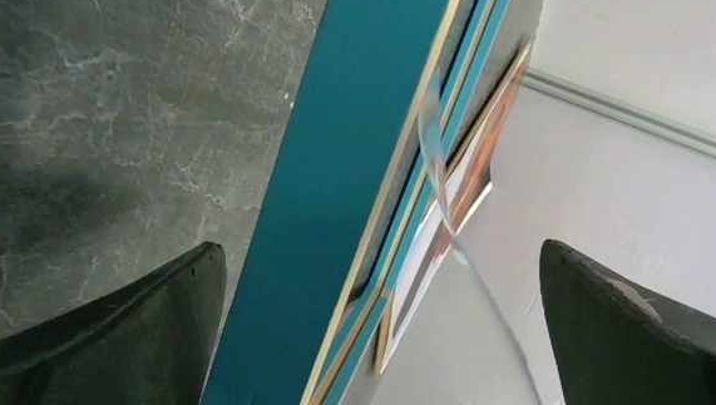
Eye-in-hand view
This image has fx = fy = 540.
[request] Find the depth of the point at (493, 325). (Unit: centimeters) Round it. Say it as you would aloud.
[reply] eighty-seven centimetres
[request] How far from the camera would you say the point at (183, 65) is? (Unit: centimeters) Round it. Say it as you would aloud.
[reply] fourteen centimetres
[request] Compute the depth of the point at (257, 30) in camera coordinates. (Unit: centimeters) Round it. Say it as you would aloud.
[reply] sixteen centimetres
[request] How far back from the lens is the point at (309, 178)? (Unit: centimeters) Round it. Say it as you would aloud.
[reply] ten centimetres
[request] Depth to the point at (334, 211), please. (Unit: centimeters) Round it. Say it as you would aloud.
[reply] ten centimetres
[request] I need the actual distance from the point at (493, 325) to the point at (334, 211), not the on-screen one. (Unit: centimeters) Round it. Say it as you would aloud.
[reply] eighty-three centimetres
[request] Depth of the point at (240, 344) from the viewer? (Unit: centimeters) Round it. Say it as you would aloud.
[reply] ten centimetres
